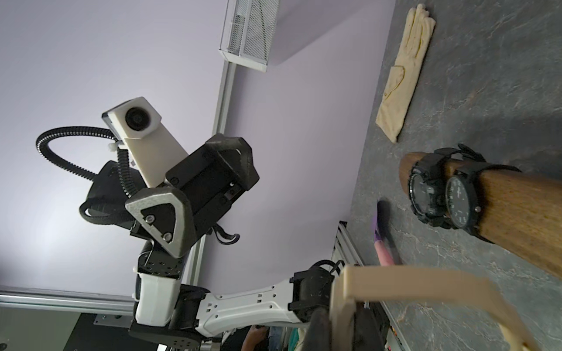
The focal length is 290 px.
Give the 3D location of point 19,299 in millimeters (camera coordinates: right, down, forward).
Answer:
(-610, 274, 855)

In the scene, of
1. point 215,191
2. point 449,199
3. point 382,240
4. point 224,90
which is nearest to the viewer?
point 449,199

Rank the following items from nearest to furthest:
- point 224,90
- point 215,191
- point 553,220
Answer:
point 553,220
point 215,191
point 224,90

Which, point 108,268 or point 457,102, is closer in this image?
point 457,102

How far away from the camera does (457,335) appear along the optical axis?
310 millimetres

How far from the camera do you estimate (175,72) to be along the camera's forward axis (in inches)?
30.66

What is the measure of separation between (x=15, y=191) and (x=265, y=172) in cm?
57.2

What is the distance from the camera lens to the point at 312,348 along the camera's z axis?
82 mm

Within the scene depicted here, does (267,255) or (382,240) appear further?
(267,255)

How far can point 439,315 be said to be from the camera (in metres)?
0.35

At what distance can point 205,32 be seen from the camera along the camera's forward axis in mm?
763

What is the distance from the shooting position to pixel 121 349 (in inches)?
37.51

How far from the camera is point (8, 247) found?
2.784ft

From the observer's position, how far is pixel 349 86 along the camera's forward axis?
0.78m

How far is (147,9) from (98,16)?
0.11 meters

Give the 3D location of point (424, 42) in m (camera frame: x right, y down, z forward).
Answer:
(0.259, -0.225, 0.483)

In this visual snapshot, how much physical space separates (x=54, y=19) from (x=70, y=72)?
109 mm

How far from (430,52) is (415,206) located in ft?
1.08

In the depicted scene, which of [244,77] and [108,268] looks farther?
[108,268]

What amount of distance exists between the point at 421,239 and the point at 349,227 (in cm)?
36.4

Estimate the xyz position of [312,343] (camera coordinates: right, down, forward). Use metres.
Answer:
(0.010, 0.044, 0.084)

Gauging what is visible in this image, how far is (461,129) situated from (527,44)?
0.12m

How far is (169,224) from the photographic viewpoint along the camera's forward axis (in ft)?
0.98
